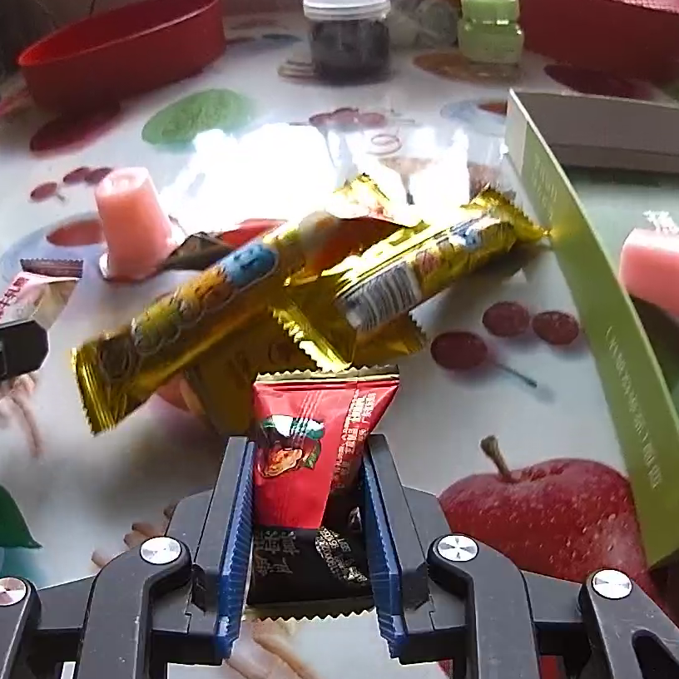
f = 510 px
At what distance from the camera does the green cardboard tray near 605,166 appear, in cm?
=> 24.9 cm
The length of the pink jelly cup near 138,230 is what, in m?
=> 0.052 m
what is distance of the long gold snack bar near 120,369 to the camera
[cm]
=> 16.2 cm
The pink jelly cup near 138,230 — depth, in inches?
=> 8.7 in
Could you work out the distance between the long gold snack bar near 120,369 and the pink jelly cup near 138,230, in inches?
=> 3.3 in
